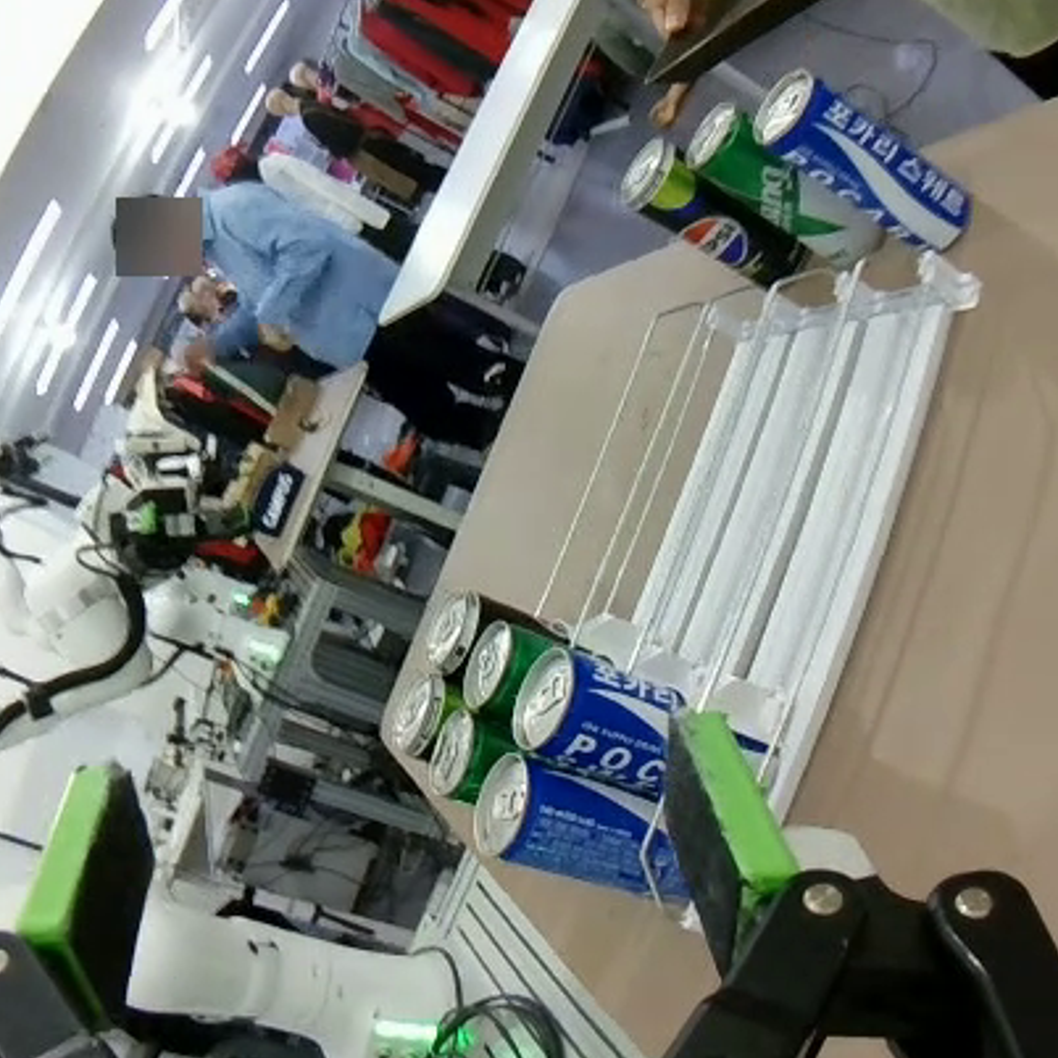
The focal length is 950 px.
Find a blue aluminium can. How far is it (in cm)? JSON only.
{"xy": [588, 719], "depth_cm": 43.2}
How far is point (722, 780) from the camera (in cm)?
12.0
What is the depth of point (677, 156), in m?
0.62
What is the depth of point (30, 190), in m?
3.99
